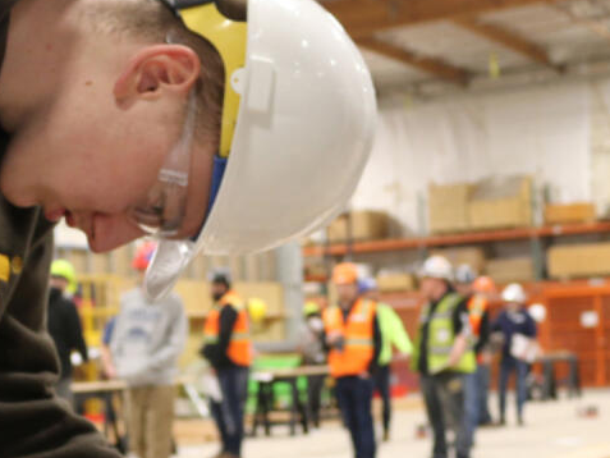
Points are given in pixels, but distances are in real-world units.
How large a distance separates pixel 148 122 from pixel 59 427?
49 centimetres

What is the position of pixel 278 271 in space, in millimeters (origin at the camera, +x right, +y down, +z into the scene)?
(-433, 684, 20740)

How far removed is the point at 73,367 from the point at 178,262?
9.23 meters

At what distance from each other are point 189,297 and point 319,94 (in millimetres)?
16774

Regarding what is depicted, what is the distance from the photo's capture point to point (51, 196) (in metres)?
1.38

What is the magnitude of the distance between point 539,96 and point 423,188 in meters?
2.69

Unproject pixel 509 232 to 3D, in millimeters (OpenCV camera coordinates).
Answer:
(3559, 78, 23532)

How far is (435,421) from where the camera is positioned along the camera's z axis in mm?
10289

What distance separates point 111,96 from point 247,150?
17 cm

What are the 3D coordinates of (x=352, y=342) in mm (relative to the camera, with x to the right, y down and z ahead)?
(388, 943, 10857)

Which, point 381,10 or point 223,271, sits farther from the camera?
point 381,10

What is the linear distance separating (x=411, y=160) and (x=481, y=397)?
41.0 feet

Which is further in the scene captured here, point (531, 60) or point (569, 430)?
point (531, 60)

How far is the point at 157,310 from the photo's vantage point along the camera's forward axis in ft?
31.2

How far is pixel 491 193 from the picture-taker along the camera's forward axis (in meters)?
24.4

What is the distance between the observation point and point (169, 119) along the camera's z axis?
135 cm

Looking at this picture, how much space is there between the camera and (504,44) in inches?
896

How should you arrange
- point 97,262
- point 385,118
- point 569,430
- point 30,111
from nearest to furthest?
point 30,111 < point 569,430 < point 97,262 < point 385,118

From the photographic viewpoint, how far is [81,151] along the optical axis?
1.33m

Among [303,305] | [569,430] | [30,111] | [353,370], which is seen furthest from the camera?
[303,305]

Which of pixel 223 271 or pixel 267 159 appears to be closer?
pixel 267 159

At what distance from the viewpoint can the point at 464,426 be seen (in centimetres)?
1026

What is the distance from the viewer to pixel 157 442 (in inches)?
369
